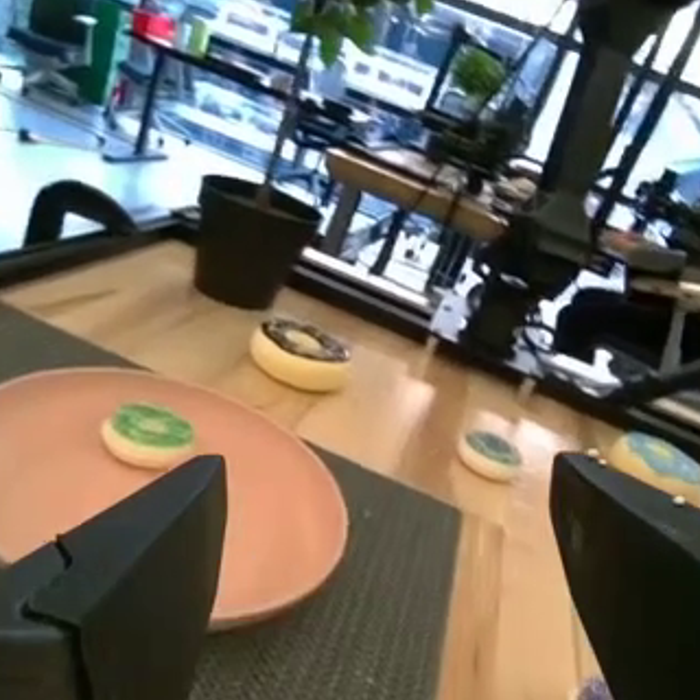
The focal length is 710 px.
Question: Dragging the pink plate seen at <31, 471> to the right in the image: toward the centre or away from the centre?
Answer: toward the centre

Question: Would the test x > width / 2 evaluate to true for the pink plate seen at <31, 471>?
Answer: no

